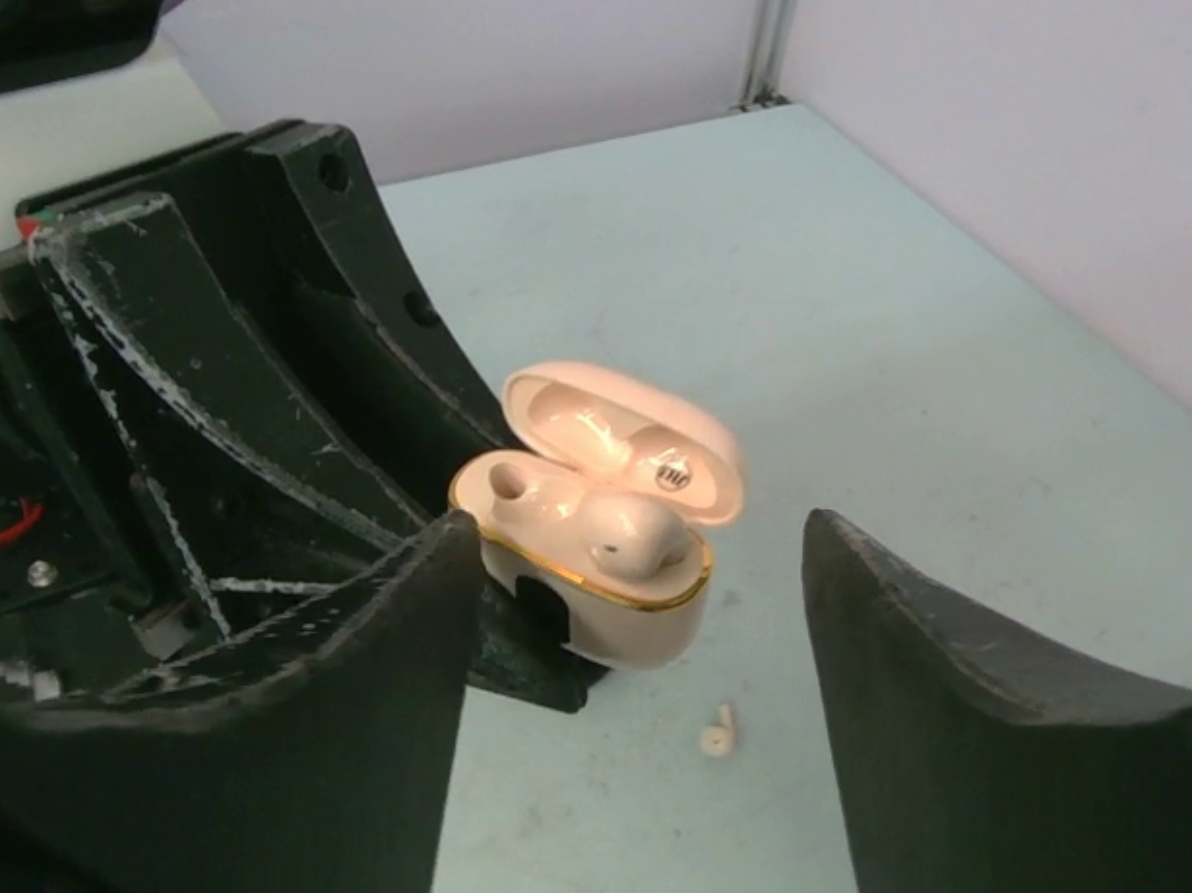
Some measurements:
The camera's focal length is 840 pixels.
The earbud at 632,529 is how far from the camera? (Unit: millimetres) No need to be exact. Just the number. 144
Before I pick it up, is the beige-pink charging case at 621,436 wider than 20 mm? yes
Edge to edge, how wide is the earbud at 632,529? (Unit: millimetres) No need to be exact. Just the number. 16
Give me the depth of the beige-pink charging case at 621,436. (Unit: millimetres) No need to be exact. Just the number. 156
